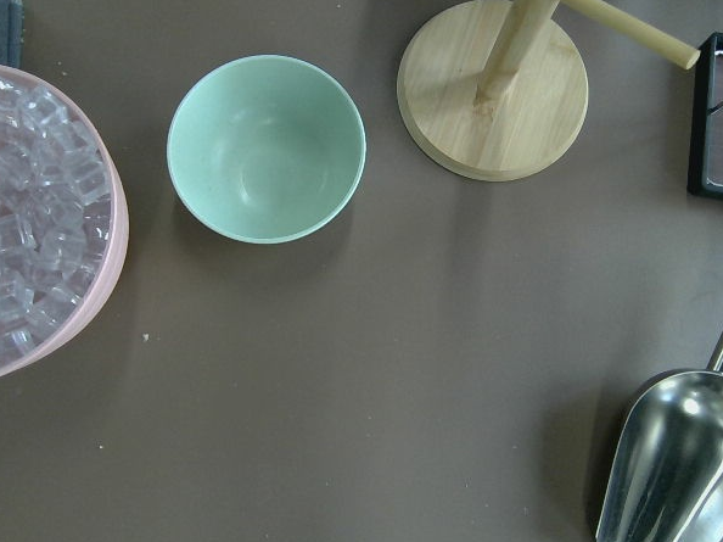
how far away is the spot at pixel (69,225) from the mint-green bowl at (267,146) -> About 5.8 in
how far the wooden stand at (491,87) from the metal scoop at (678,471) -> About 11.9 in
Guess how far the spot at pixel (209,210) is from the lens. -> About 15.4 in
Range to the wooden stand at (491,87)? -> About 16.6 in
